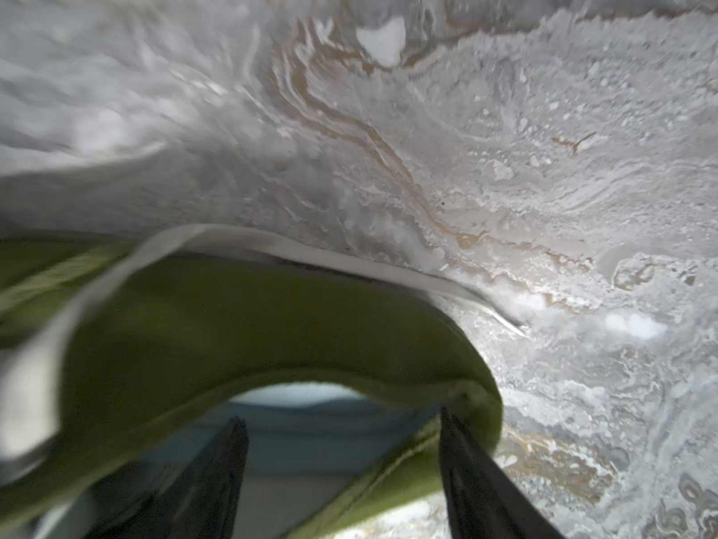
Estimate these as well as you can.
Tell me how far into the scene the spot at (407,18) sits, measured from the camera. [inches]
5.2in
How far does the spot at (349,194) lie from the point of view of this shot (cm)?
14.0cm
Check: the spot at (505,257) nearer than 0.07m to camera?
No
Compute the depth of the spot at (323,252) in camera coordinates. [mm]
142mm
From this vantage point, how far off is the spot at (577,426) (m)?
0.171m
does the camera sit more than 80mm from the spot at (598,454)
Yes
